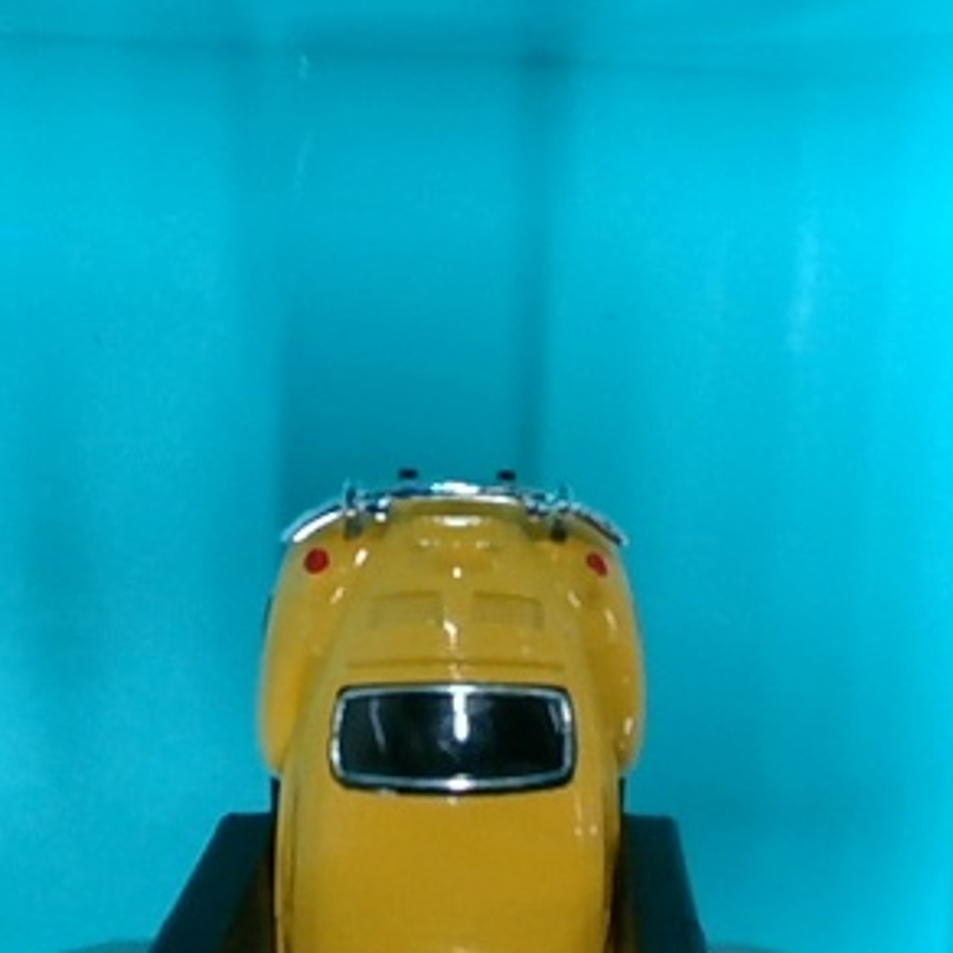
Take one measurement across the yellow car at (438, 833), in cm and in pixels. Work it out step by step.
True size: about 3.7 cm
Edge pixels: (275, 833), (621, 833)
Size in the image = 621 - 275 = 346 px
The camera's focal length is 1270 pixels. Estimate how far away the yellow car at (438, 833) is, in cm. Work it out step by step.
Distance = focal length * true size / size in the image = 1270 * 3.7 / 346 = 13.6 cm
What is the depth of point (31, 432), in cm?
20.4
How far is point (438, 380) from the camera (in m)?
0.23
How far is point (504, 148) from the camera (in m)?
0.22
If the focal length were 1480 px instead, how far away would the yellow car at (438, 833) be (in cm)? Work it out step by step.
Distance = focal length * true size / size in the image = 1480 * 3.7 / 346 = 15.8 cm
